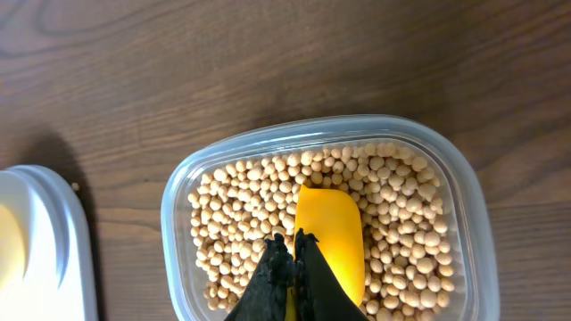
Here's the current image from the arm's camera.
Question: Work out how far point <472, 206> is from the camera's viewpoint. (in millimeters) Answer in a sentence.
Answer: The distance between the lens and point <472, 206> is 119 millimeters.

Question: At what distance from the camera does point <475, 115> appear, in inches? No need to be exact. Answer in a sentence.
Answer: Point <475, 115> is at a depth of 7 inches.

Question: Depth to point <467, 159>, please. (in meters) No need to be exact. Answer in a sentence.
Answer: The camera sees point <467, 159> at a depth of 0.18 meters.

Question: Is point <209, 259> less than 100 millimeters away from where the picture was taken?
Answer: No.

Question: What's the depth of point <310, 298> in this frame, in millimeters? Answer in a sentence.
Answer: From the lens, point <310, 298> is about 62 millimeters away.

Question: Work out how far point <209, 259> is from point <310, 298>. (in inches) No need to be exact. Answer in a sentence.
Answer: The direct distance between point <209, 259> and point <310, 298> works out to 5 inches.

